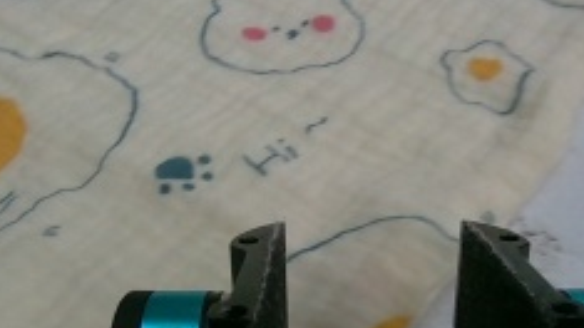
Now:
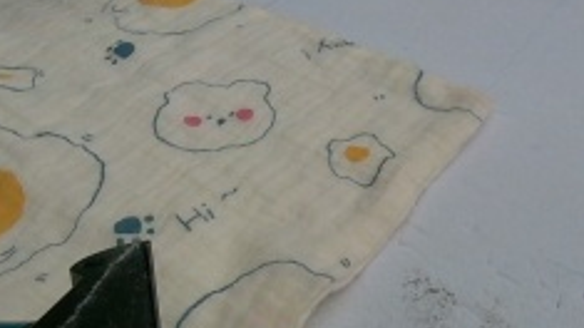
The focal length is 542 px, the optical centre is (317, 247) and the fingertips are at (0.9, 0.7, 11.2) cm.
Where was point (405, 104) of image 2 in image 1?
[526, 0]
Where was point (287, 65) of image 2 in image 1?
out of view
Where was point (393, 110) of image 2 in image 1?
[514, 9]
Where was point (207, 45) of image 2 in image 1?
out of view
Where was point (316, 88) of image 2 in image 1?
out of view
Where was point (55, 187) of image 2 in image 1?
[70, 119]
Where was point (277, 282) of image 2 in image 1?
[398, 244]
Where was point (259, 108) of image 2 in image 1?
[340, 14]
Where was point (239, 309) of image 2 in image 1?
[343, 273]
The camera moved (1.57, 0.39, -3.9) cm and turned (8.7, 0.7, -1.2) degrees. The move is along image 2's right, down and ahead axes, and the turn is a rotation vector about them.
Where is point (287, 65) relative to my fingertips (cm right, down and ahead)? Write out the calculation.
Same point in image 1: out of view, so can't triangulate
Depth by eye ~ 26.1 cm
Right of the camera = (x - centre x) * depth / focal length = (287 - 317) * 26.1 / 542 = -1.4 cm
Down from the camera = (y - centre y) * depth / focal length = (65 - 247) * 26.1 / 542 = -8.8 cm
From the fingertips = (right, down, depth) - fingertips = (-1.4, -8.8, 26.1) - (0.9, 0.7, 11.2) = (-2.3, -9.5, 14.9) cm
If I closed now, would that point be between the fingertips? no
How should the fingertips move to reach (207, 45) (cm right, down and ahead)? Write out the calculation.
Same point in image 1: out of view, so can't triangulate
Depth by eye ~ 27.1 cm
Right of the camera = (x - centre x) * depth / focal length = (207 - 317) * 27.1 / 542 = -5.5 cm
Down from the camera = (y - centre y) * depth / focal length = (45 - 247) * 27.1 / 542 = -10.1 cm
From the fingertips = (right, down, depth) - fingertips = (-5.5, -10.1, 27.1) - (0.9, 0.7, 11.2) = (-6.4, -10.8, 15.9) cm
If I closed now, would that point be between the fingertips? no
